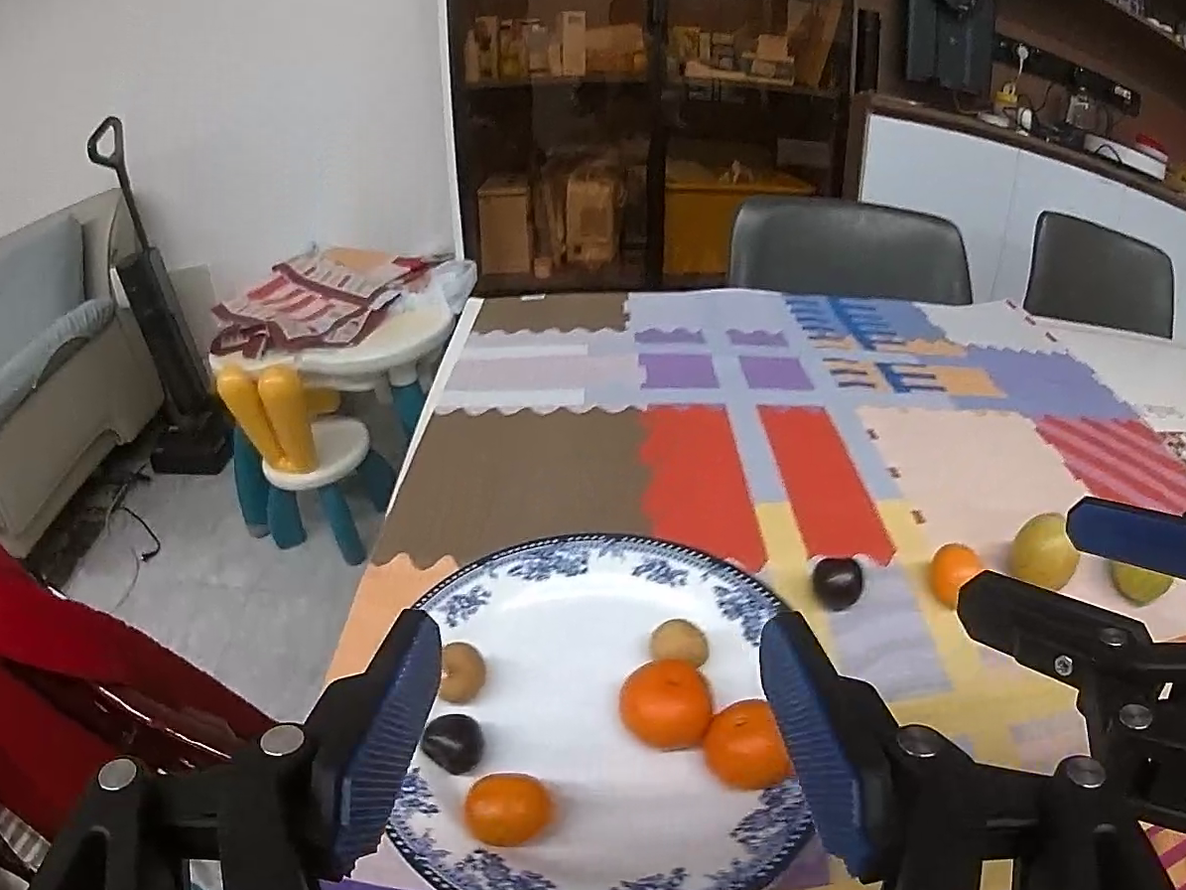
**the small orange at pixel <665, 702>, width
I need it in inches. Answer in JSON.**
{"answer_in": 1.5}

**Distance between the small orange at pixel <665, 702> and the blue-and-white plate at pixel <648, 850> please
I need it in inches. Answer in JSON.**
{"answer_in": 2.5}

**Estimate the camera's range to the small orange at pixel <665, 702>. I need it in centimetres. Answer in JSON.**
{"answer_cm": 23.5}

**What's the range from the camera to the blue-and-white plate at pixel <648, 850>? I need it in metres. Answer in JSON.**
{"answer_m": 0.207}

